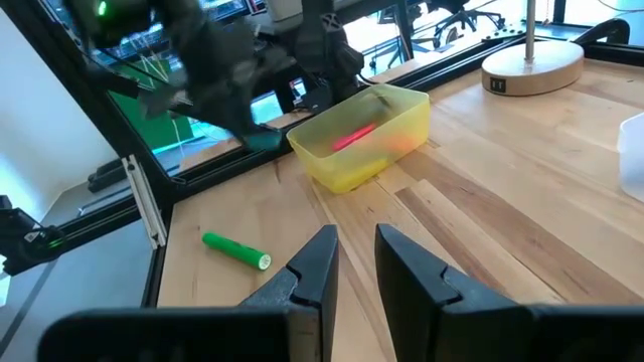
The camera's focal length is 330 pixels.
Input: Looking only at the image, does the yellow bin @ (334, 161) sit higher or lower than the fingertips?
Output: In the image, the yellow bin @ (334, 161) appears higher than the fingertips.
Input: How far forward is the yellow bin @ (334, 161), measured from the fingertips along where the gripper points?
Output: Something like 29.2 centimeters.
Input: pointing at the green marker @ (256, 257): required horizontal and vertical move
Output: Move the gripper 9.5 centimeters to the left and 16.0 centimeters down.
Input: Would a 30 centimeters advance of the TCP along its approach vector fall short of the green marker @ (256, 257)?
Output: no
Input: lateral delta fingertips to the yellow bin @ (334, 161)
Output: Approximately 0.4 centimeters to the left.
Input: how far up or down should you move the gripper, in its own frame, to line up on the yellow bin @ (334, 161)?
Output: The gripper's vertical error to the yellow bin @ (334, 161), expressed in its own frame, is 6.4 centimeters down.
